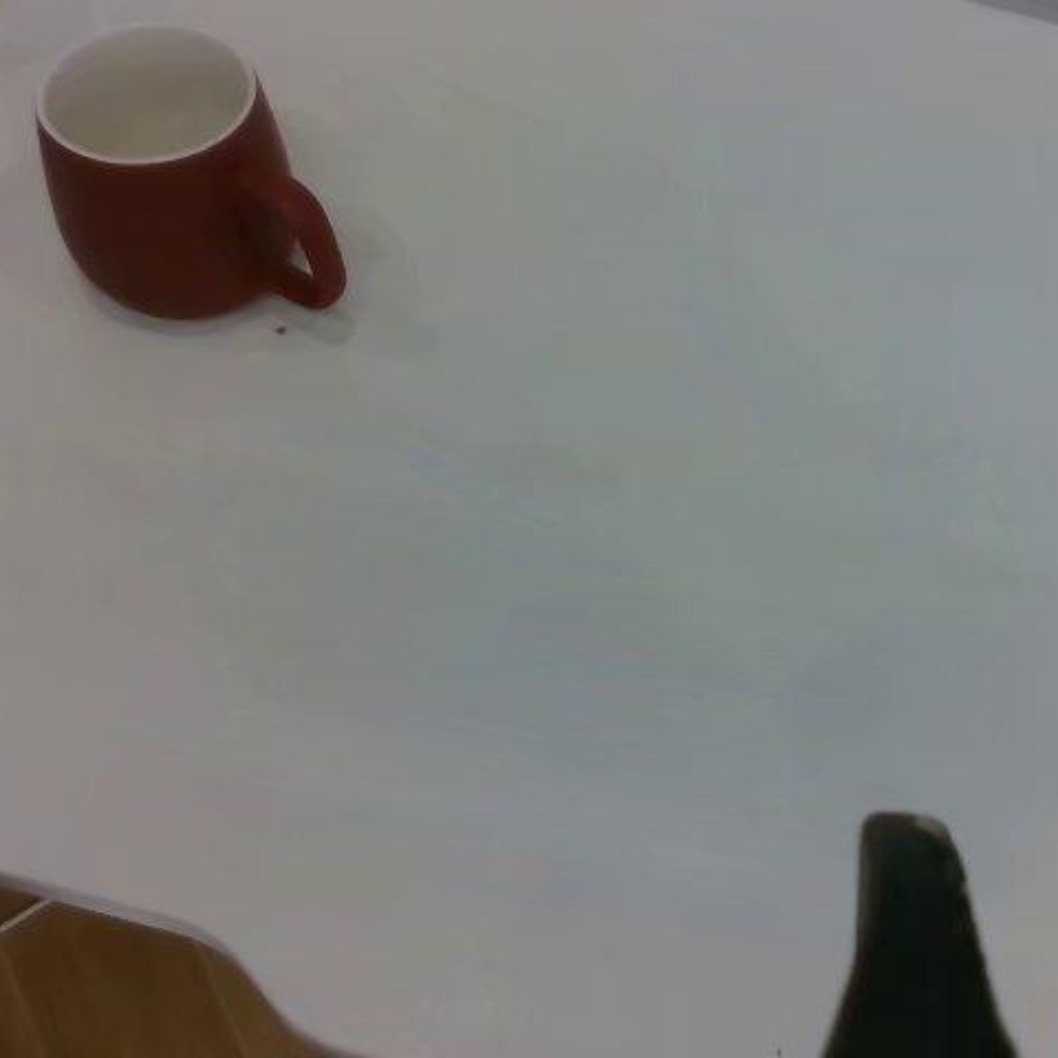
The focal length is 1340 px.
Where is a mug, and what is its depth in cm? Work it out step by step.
Position in the image: (186, 214)
Endpoints: (66, 244), (279, 137)
Apparent span = sqrt((279 - 66)^2 + (244 - 137)^2) = 238 px
Real span ≈ 9.4 cm
Depth = focal length * real span / apparent span = 1340 * 9.4 / 238 = 52.9 cm
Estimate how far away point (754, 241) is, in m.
0.62
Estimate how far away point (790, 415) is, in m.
0.57
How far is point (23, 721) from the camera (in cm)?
47.4
